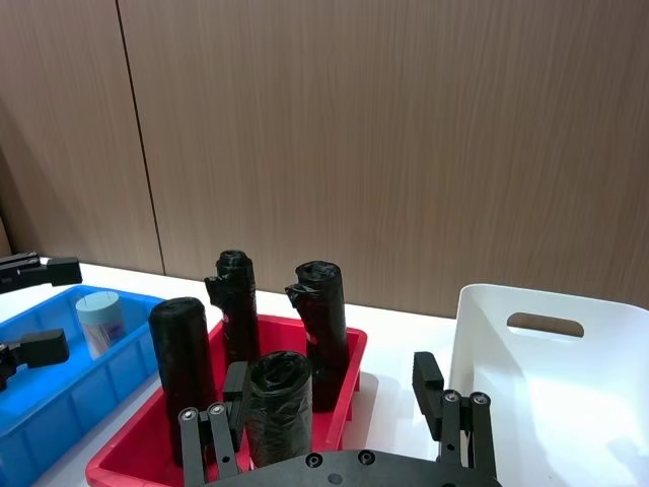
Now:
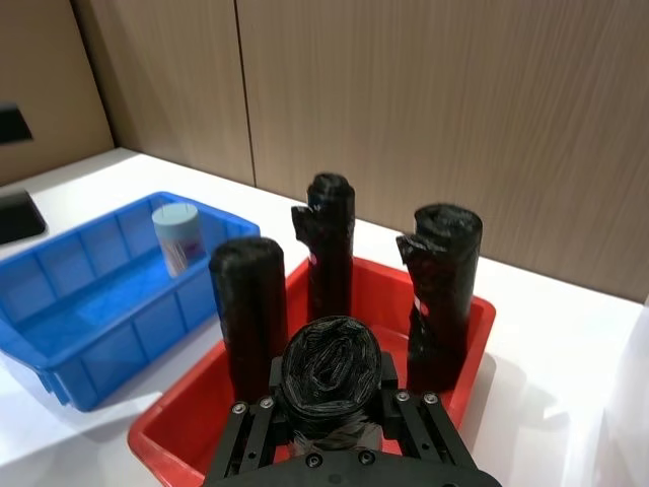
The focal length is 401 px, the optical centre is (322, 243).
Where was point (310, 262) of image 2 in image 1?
[224, 321]
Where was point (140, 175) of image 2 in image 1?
hidden
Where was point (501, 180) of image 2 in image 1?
[364, 244]
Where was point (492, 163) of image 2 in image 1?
[355, 233]
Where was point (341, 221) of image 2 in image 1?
[244, 284]
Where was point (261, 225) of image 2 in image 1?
hidden
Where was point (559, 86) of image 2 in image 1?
[387, 176]
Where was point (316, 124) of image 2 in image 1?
[217, 216]
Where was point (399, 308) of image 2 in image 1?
[299, 350]
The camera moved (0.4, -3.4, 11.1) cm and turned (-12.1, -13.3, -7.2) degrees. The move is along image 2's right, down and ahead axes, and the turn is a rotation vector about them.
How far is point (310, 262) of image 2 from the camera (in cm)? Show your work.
In image 1: (224, 321)
Lens distortion: small
Without the rotation = (224, 321) rotated by (12.1, 13.3, 7.2) degrees = (317, 228)
Parallax in y = 228 - 262 = -34 px
Pixels from centre = 228 - 243 = -15 px
Depth = (focal length * move down - pixels from centre * move ahead) / parallax = (401 * (-3.4) - (-15) * 11.1) / (-34) = (-1363.4 - (-166.5)) / (-34) = -1196.9 / (-34) = 35.2 cm
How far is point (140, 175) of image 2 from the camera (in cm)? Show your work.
In image 1: hidden, so can't triangulate
Depth ~ 73.1 cm
